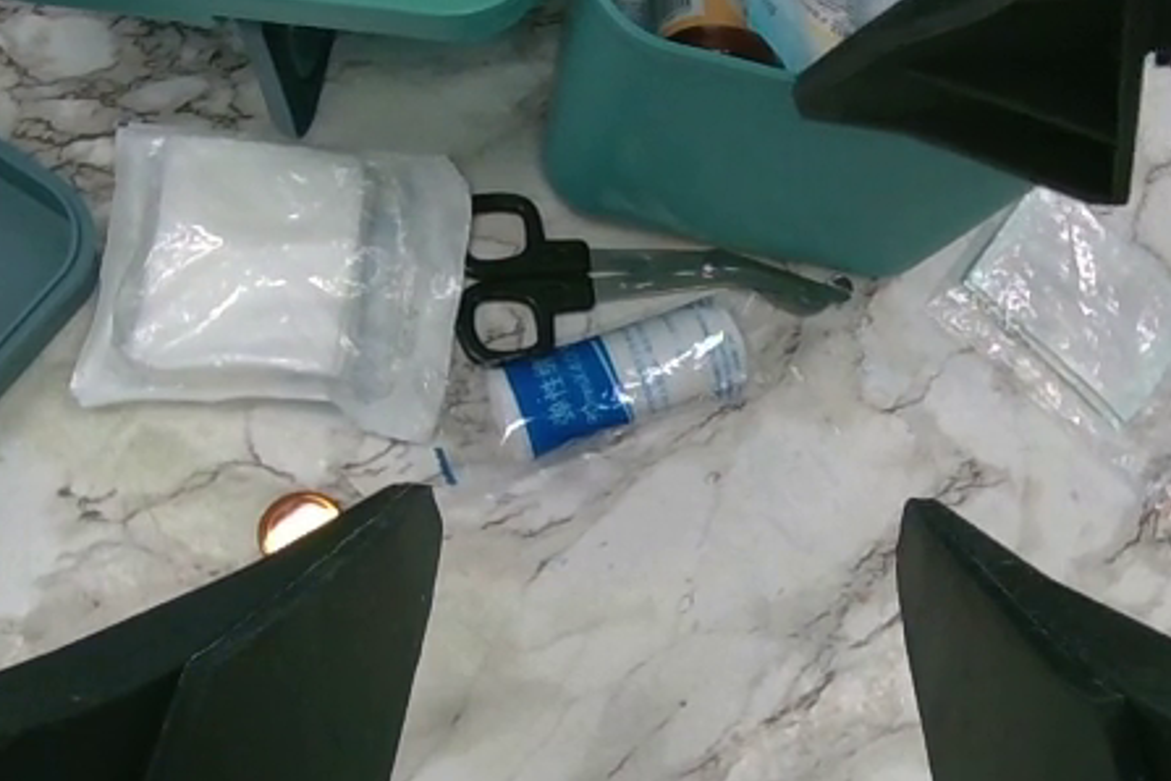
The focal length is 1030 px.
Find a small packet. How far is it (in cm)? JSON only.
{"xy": [271, 271], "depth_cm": 31.0}
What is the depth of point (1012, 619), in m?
0.096
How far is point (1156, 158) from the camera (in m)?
0.447
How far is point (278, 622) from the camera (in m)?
0.097
